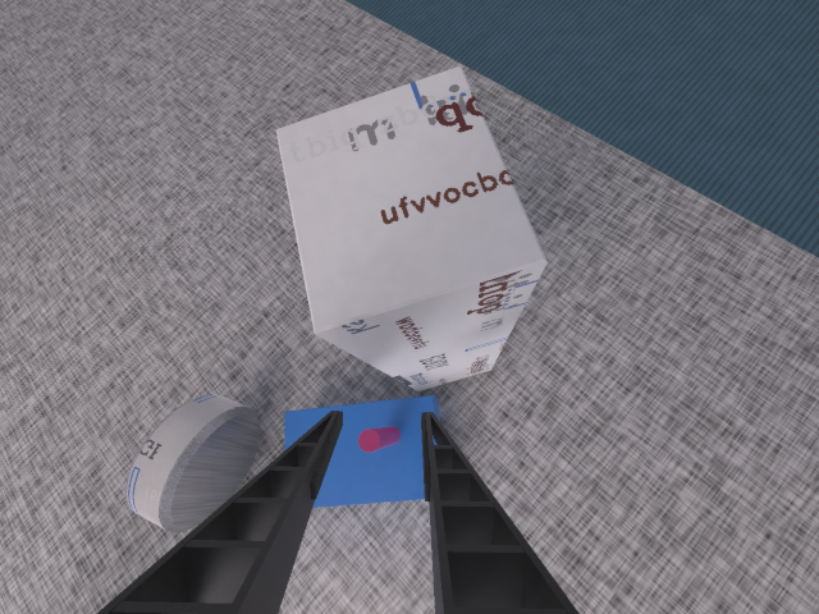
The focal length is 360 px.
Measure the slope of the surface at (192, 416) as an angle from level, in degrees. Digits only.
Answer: 46
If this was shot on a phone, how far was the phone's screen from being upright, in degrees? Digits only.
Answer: 71
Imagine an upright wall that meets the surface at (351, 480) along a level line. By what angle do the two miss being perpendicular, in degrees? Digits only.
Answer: 0
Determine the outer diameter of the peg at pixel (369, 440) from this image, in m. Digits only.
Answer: 0.01
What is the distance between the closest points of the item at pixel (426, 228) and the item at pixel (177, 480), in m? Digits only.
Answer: 0.12
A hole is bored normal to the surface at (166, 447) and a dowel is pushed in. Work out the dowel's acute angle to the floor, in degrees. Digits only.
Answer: 74
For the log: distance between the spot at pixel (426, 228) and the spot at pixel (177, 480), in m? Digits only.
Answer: 0.22
